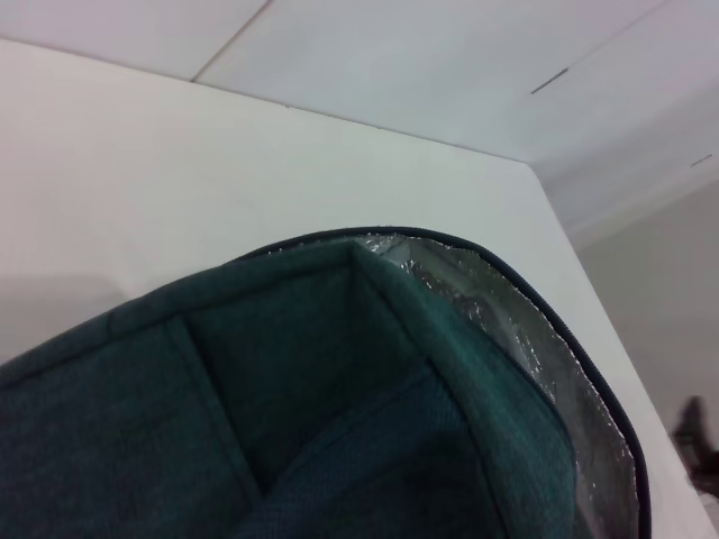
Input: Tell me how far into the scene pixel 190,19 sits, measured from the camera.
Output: about 43.0 centimeters
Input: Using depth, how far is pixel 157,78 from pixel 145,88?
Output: about 1.8 centimeters
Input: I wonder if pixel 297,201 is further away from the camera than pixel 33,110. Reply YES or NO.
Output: YES
